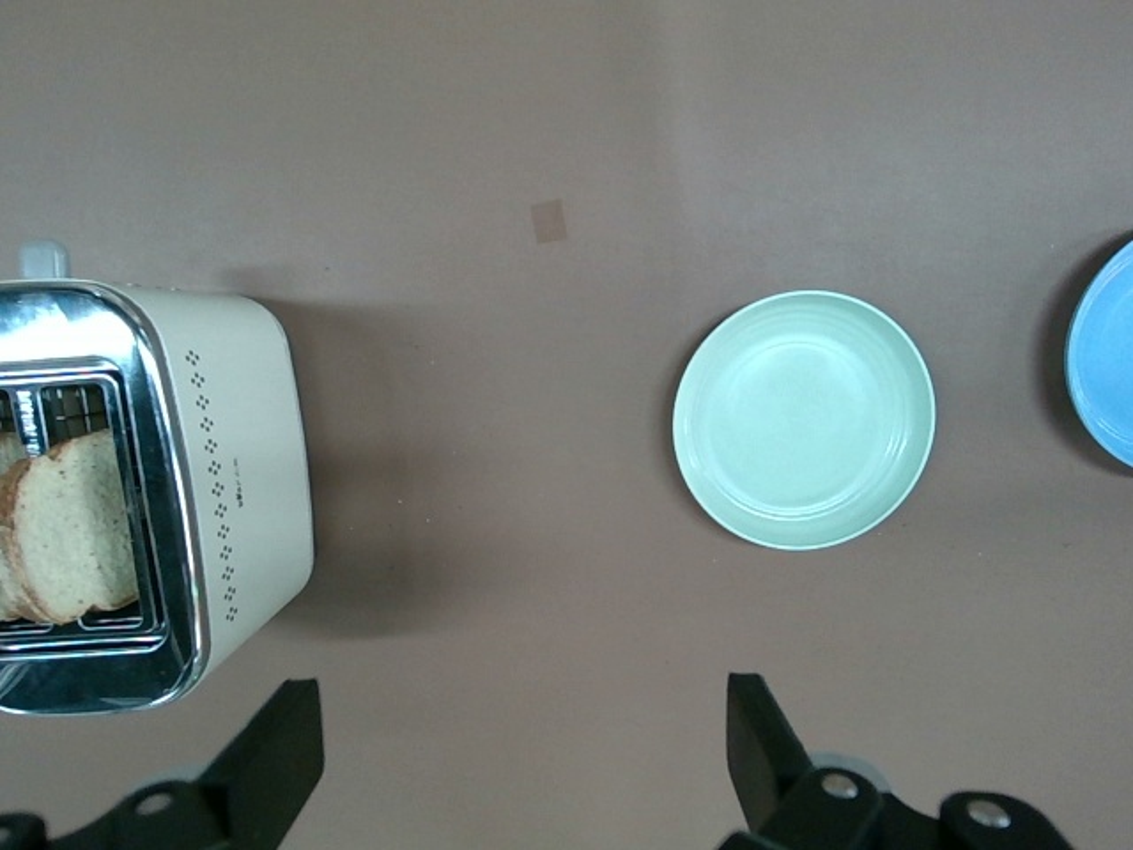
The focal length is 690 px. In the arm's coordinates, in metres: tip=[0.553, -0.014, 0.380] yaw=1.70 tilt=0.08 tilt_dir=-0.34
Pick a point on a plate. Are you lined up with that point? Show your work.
Plate: pixel (804, 411)
Where the gripper would land: (577, 433)
Offset right in the picture ≈ 0.177 m
Offset up in the picture ≈ 0.015 m
Picture right, in the arm's axes = (cos(yaw), sin(yaw)) = (cos(1.70), sin(1.70)) = (-0.129, 0.992)
Picture up, in the arm's axes = (-sin(yaw), cos(yaw)) = (-0.992, -0.129)
Move = offset right × picture right + offset up × picture up = 0.177 × (-0.129, 0.992) + 0.015 × (-0.992, -0.129) = (-0.038, 0.174) m
Goal = tip + move = (0.553, -0.014) + (-0.038, 0.174) = (0.515, 0.160) m
Length of the move = √((-0.038)² + 0.174²) = 0.178 m
Lined up (within 0.02 m)? 0.178 ≥ 0.02, so no
